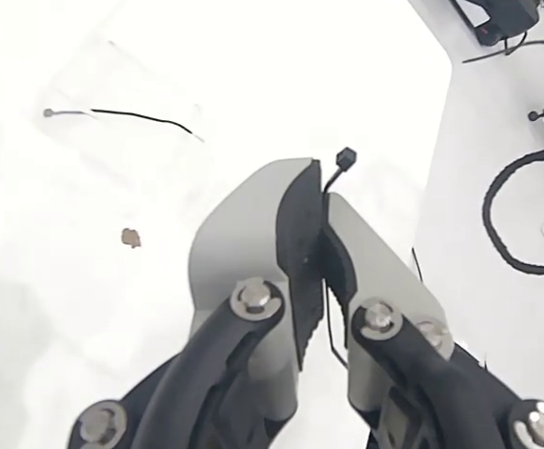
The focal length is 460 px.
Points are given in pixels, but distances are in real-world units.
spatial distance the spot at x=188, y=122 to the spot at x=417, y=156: 313 mm
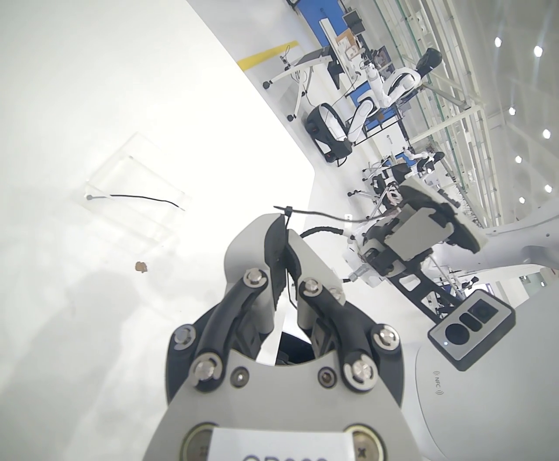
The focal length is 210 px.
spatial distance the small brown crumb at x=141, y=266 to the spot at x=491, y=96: 6620 mm
